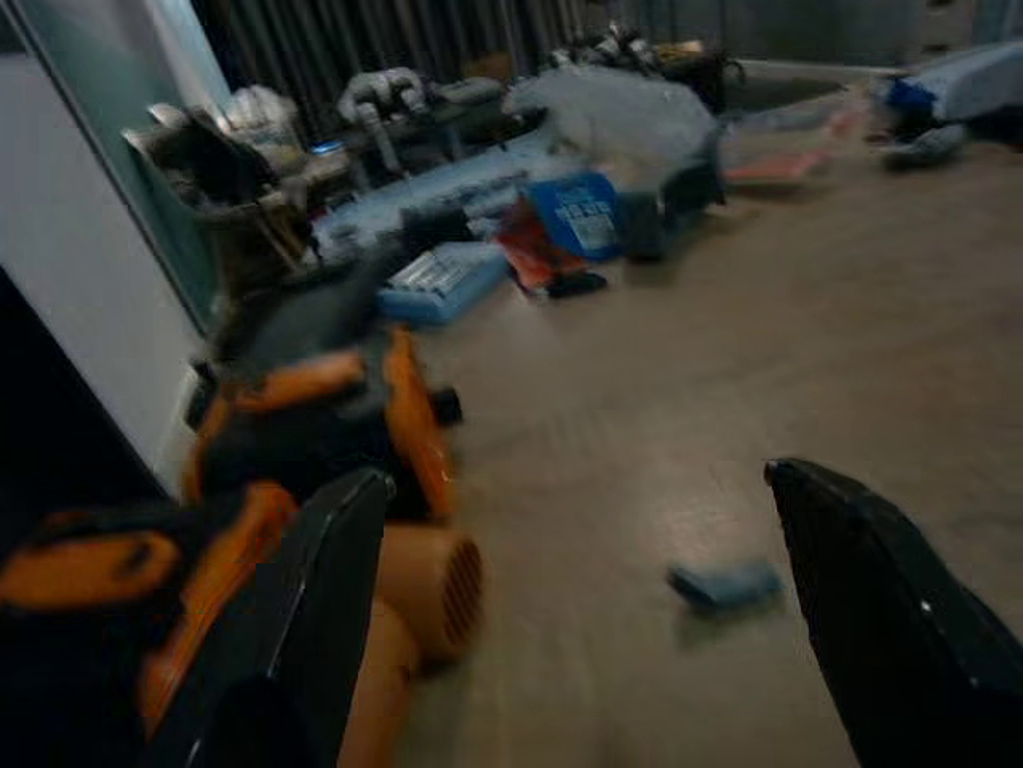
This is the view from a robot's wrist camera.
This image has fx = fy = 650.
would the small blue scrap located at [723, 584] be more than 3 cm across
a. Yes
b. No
b
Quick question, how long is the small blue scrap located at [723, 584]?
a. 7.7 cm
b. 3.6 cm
b
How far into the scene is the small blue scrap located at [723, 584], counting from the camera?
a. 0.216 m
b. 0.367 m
a
